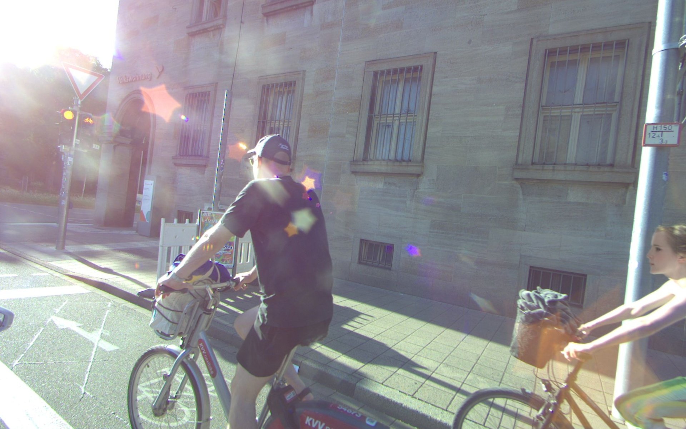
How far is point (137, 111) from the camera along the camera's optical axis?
13.7 m

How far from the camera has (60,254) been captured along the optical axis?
26.3 feet

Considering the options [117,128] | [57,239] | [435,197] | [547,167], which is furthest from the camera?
[117,128]

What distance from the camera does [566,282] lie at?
5.89 metres

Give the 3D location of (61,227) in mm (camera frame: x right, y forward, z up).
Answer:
(-9868, 12311, -130)

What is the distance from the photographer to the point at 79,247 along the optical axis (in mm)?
8939

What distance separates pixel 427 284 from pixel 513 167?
259 cm

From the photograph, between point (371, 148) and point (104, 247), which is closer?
point (371, 148)

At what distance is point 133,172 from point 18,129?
30.8 meters

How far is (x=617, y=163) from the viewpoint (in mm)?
5460

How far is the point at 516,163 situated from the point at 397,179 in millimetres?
2260

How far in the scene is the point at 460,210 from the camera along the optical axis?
6701 millimetres

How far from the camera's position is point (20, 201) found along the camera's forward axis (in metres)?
19.8

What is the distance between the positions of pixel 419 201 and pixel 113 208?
1251 centimetres

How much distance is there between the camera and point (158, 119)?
1206 centimetres

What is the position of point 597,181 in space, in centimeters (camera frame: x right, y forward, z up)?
(398, 554, 65)

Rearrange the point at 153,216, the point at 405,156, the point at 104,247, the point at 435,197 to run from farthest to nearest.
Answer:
the point at 153,216 > the point at 104,247 > the point at 405,156 > the point at 435,197

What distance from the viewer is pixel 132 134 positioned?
14.1m

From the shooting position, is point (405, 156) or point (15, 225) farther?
point (15, 225)

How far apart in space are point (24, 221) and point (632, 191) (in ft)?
62.2

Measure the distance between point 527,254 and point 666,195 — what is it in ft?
10.2

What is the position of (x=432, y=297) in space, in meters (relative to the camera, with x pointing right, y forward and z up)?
(1.71, 6.85, -1.38)

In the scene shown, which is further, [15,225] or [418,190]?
[15,225]
